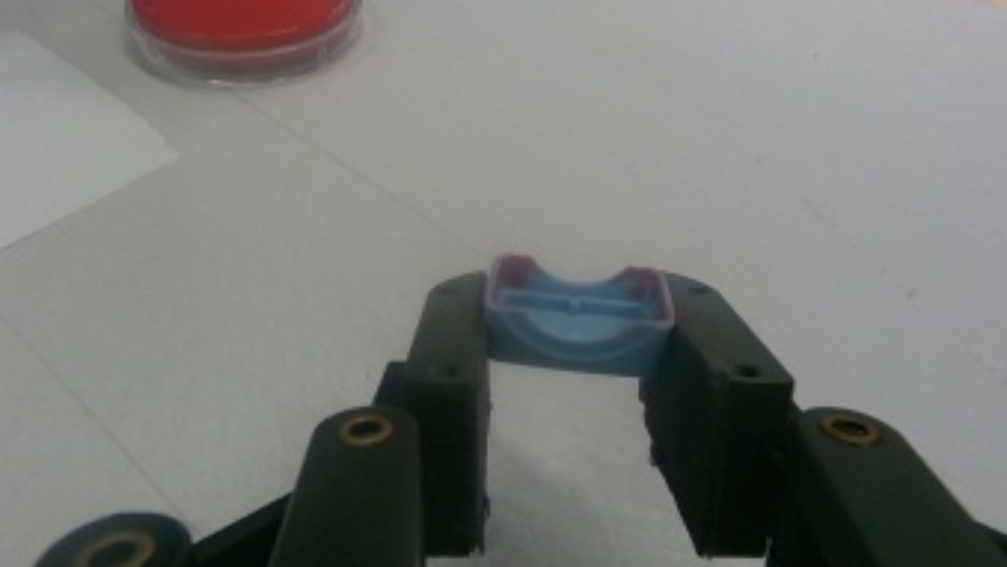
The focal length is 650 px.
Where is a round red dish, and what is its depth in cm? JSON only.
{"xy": [242, 10], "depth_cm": 22.2}
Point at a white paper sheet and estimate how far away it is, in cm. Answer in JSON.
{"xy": [28, 143], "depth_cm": 18.7}
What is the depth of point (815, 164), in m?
0.212
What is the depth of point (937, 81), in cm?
25.4
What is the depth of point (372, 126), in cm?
20.6
